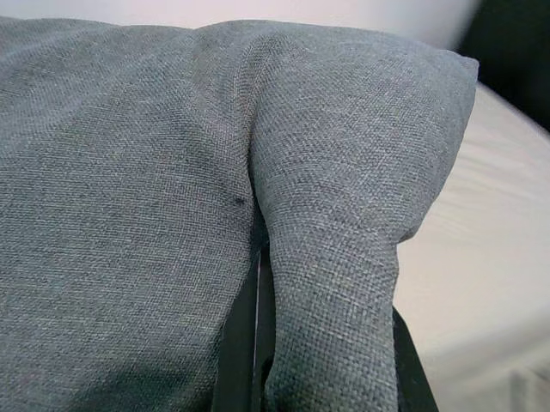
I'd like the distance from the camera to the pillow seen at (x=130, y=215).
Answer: about 100 millimetres
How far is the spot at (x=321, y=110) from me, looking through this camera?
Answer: about 98 millimetres
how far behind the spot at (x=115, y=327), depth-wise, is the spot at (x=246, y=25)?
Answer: about 61 millimetres
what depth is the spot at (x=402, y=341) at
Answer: about 63 millimetres
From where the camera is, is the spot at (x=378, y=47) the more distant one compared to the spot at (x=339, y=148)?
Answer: yes
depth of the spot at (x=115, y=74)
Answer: about 132 millimetres
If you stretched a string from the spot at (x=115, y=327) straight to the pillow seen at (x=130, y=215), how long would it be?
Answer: about 31 millimetres
